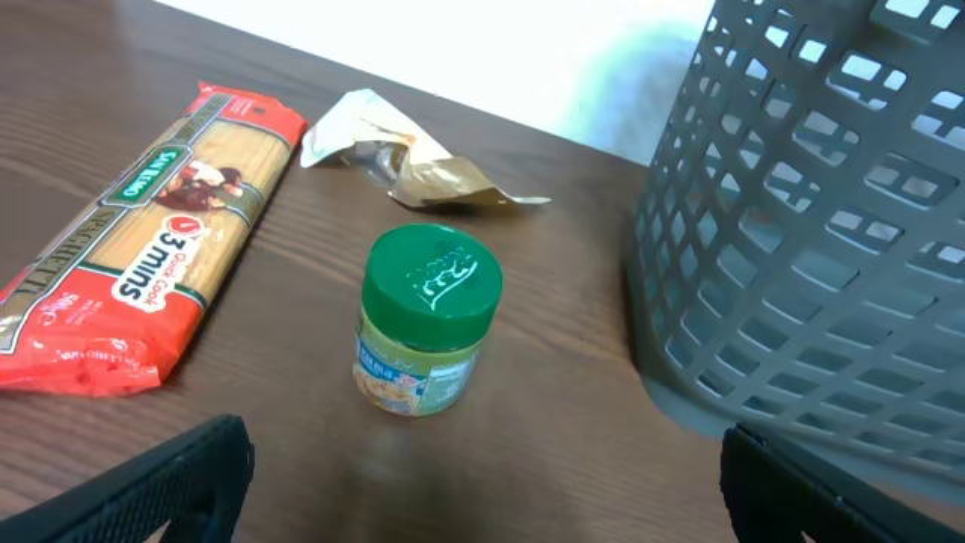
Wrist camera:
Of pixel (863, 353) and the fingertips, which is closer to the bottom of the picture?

the fingertips

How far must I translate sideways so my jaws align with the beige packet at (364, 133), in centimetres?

10.1 centimetres left

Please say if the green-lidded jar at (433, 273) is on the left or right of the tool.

left

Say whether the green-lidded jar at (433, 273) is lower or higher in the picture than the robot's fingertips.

higher

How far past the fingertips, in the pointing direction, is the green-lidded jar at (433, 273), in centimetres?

13.4 centimetres

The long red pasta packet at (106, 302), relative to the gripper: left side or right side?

left

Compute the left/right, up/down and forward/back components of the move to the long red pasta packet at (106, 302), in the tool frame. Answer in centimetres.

18.2 centimetres left, 4.3 centimetres down, 13.2 centimetres forward

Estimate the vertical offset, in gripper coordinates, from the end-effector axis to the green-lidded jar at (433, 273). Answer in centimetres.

2.9 centimetres down

